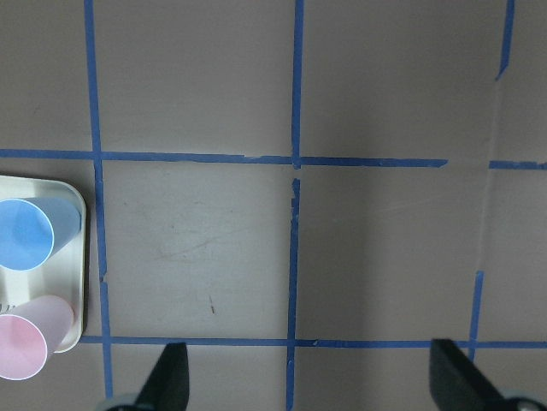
[request] From where this photo was taken, how far away is the tray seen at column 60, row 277?
Options: 50cm | 124cm | 32cm | 79cm
[reply] 50cm
[request] if the hand moves 60cm straight ahead, does it still fall short of the cup seen at column 21, row 357
Options: No | Yes
[reply] No
[request] Which direction and how far sideways to align the fingertips with the tray?
Options: 29cm left | 29cm right
[reply] 29cm left
[request] For alignment with the cup seen at column 21, row 357, how should the TCP move across and up or down in its own frame?
Options: 31cm left / 15cm up | 31cm left / 15cm down | 31cm right / 15cm down | 31cm right / 15cm up
[reply] 31cm left / 15cm down
